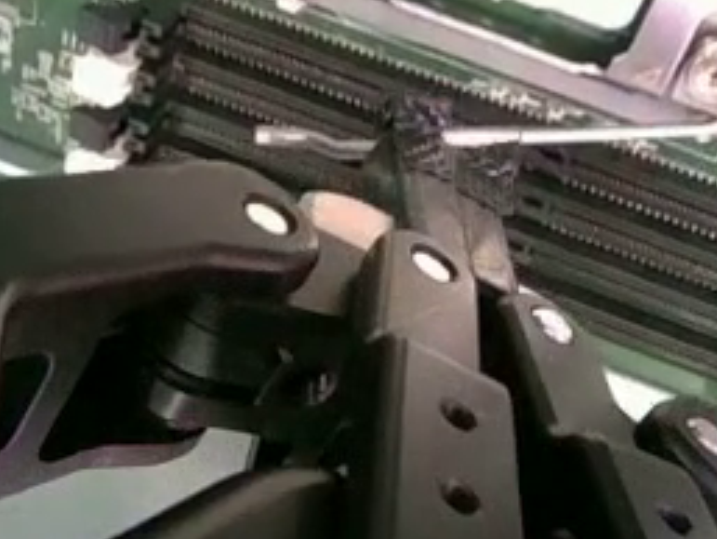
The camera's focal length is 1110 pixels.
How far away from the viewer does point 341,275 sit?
Approx. 0.121 m.
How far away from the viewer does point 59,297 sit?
Approx. 0.089 m.
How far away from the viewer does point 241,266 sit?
Approx. 0.108 m.
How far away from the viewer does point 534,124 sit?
Approx. 0.189 m.
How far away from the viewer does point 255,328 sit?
Approx. 0.110 m.
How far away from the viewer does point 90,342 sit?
Approx. 0.097 m.
